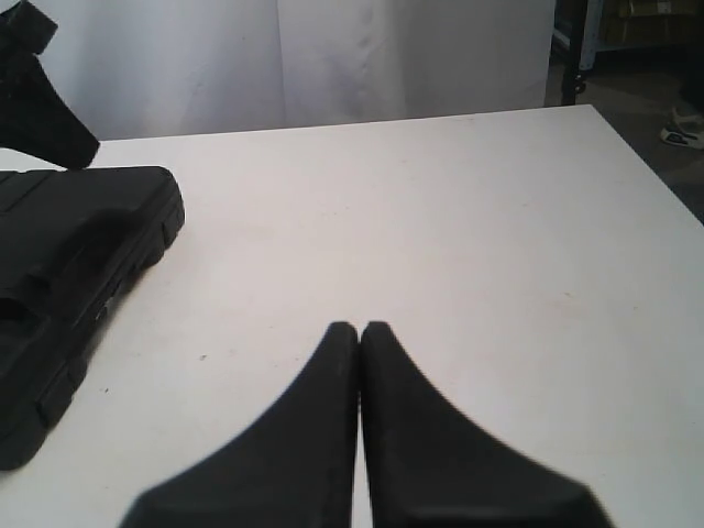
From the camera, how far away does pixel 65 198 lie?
446 mm

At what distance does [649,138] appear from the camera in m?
1.957

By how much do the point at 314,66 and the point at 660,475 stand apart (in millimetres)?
637

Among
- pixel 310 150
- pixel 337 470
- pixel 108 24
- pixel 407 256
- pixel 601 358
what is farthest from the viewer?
pixel 108 24

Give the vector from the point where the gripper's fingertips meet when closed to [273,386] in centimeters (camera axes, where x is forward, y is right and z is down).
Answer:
(22.1, -5.0, 5.7)

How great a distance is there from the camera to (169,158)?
62.5 cm

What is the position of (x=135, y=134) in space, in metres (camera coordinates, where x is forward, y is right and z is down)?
(0.818, -0.322, -0.161)

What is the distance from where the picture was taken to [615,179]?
51.4 centimetres

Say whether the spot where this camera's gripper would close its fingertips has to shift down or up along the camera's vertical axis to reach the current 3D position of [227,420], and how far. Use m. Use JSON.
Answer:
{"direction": "down", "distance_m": 0.072}

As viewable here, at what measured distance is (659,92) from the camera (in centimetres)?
227.8

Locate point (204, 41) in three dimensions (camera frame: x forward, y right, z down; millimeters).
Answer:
(748, -201, -276)

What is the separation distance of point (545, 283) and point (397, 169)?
0.707 feet

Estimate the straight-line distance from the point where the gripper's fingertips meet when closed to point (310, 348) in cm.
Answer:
25.0

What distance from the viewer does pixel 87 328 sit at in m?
0.354

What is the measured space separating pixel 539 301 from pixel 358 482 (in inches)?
7.24

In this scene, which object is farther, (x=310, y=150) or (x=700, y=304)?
(x=310, y=150)

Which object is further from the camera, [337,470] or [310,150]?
[310,150]

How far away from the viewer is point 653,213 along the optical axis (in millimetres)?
464

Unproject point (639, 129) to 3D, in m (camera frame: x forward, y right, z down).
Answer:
(2.020, 1.066, -0.417)

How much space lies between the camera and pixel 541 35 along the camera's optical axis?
0.776 meters

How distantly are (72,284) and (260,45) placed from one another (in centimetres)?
48.1

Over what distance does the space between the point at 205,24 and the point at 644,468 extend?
0.704m

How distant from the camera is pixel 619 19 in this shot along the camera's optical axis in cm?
241.8

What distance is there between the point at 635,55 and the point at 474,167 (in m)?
2.437

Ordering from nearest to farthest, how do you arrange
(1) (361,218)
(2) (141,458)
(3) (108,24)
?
(2) (141,458), (1) (361,218), (3) (108,24)

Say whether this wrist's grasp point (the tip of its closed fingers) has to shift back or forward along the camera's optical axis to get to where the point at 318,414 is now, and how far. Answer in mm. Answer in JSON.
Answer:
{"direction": "back", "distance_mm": 42}

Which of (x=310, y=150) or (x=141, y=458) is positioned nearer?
(x=141, y=458)
